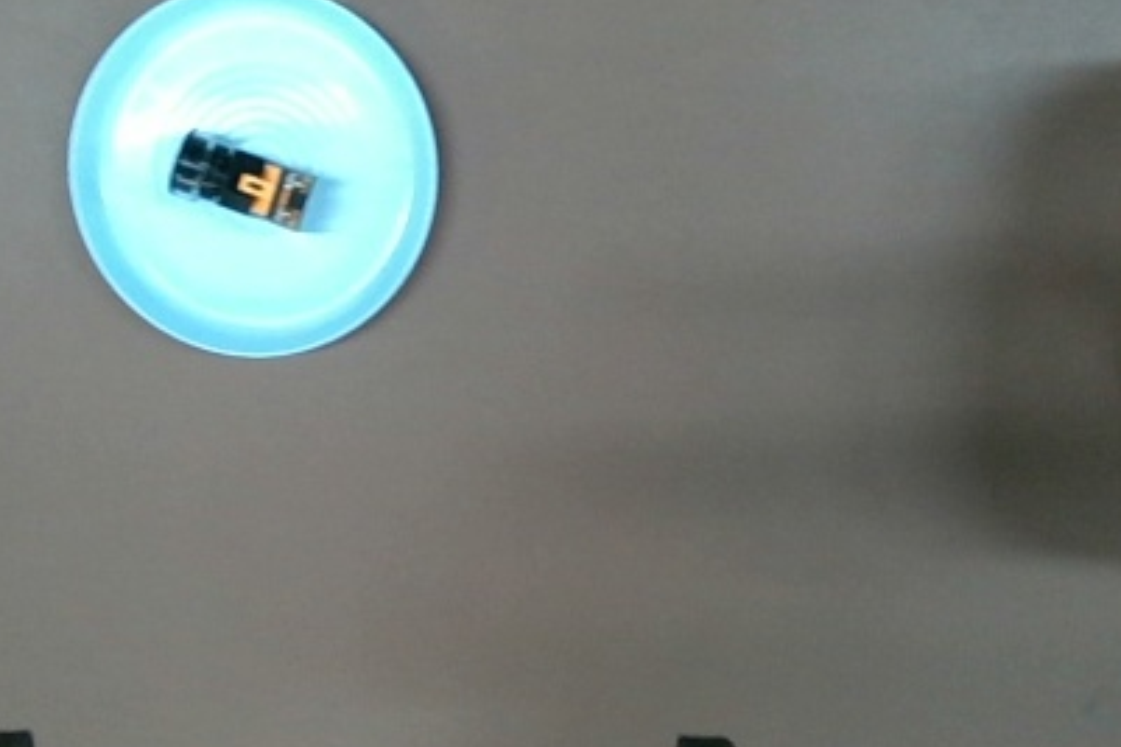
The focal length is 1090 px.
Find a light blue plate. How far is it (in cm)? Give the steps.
Pixel: (275, 68)
Edges: (71, 169), (437, 169)
Span in pixels = 437 - 71 = 366 px
Physical span ≈ 18.7 cm
Distance = focal length * physical span / span in pixels = 1090 * 18.7 / 366 = 55.7 cm
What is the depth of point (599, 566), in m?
0.59
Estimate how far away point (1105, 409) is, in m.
0.56
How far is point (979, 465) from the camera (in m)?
0.57
